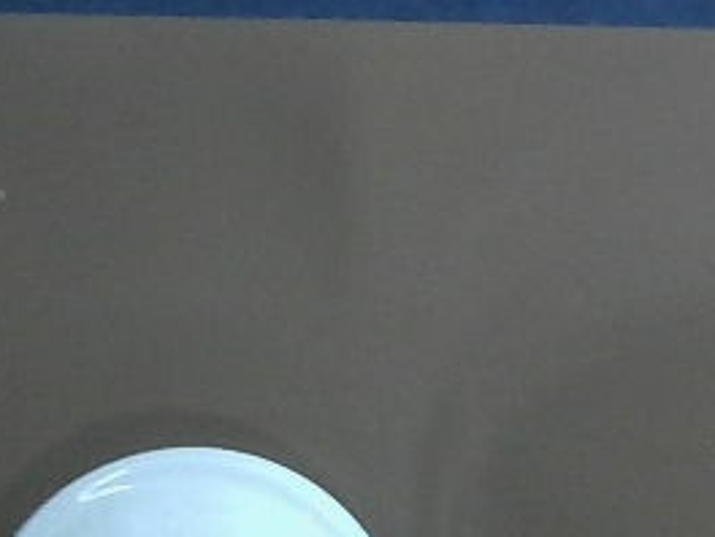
The photo places pixel (610, 25) at a depth of 12.5 inches.
The photo places pixel (551, 470) at a depth of 12.6 inches.
The photo places pixel (277, 375) at a depth of 13.0 inches.
The photo places pixel (608, 25) at a depth of 12.5 inches.
The photo places pixel (491, 131) at a depth of 12.6 inches.
The photo places pixel (602, 424) at a depth of 12.5 inches.
